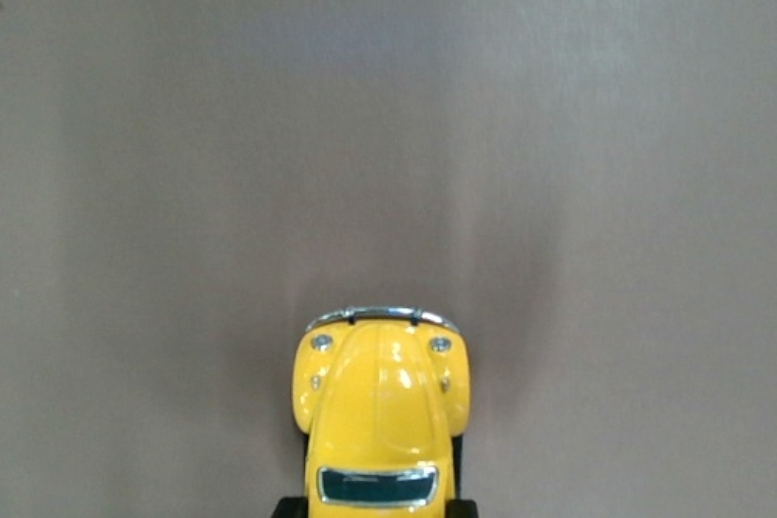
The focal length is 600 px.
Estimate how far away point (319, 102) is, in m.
0.16
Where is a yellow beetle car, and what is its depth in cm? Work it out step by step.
Location: (380, 372)
Endpoints: (307, 495), (454, 495)
Span in pixels = 454 - 307 = 147 px
Actual span ≈ 3.6 cm
Distance from the camera = focal length · actual span / span in pixels = 600 · 3.6 / 147 = 14.7 cm
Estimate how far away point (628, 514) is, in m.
0.18
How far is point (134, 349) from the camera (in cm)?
17.2
